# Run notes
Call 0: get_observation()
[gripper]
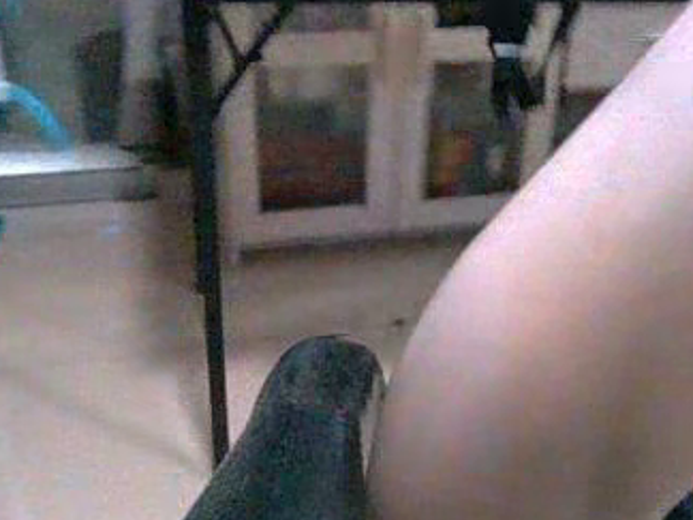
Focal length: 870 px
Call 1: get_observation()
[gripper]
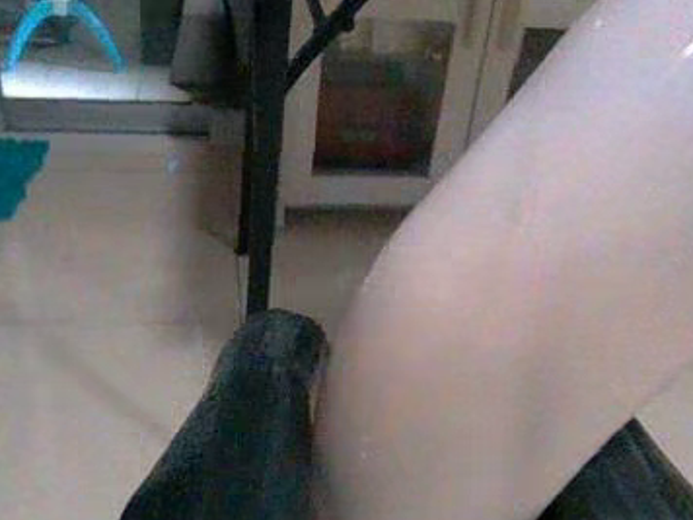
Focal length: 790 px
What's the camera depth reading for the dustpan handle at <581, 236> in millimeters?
55 millimeters
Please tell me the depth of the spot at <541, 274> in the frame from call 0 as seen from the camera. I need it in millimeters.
57 millimeters
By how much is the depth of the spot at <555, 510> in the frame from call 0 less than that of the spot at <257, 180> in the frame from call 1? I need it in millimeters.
730 millimeters
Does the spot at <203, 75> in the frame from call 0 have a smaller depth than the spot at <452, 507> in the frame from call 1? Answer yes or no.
No
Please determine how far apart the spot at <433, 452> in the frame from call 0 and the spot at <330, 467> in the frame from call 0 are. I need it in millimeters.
8 millimeters
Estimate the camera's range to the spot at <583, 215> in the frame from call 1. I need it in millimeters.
55 millimeters
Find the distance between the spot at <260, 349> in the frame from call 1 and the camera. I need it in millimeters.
76 millimeters
